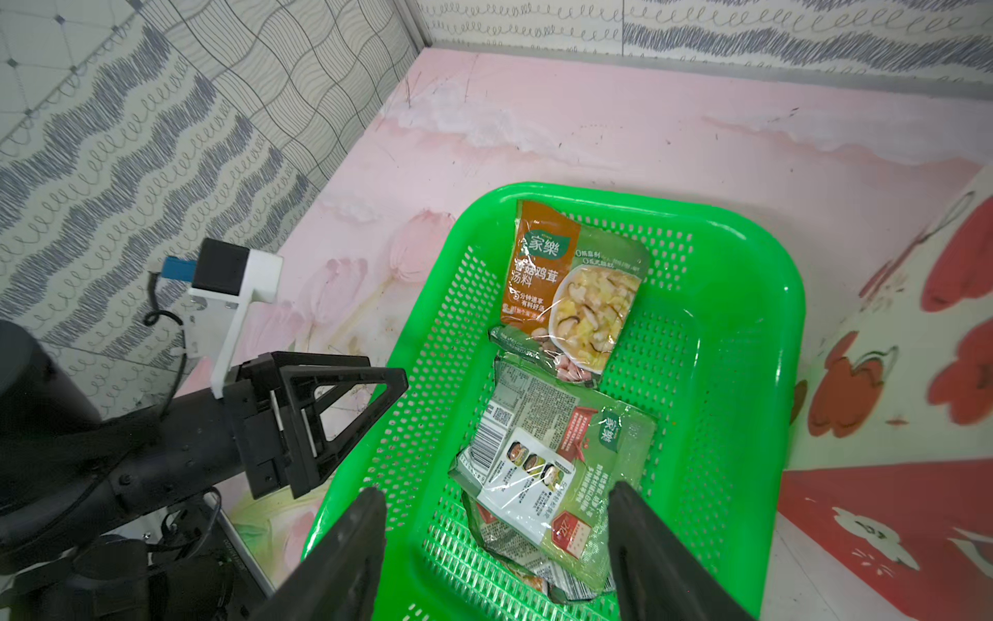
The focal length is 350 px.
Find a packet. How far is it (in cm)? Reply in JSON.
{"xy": [577, 272], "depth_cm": 33.4}
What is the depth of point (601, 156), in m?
0.43
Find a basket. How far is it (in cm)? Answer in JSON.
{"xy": [701, 365], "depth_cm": 29.9}
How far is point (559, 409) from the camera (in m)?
0.32
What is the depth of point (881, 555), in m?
0.19
